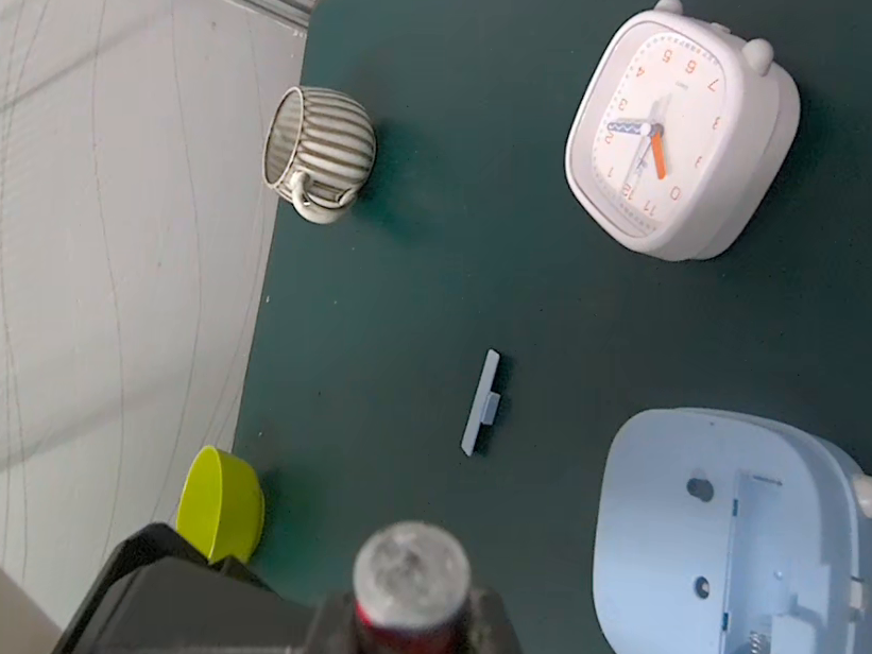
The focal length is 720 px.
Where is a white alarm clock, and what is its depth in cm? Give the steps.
Position in the image: (691, 107)
Edges: (587, 89), (770, 181)
Size in pixels = √((770 - 587)² + (181 - 89)²) = 205 px
Actual size ≈ 9.2 cm
Distance = focal length · actual size / size in pixels = 720 · 9.2 / 205 = 32.3 cm
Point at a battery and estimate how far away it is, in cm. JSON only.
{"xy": [409, 558], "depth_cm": 8.4}
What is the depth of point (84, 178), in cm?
75.5
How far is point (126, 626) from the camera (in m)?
0.112
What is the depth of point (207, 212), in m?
0.810
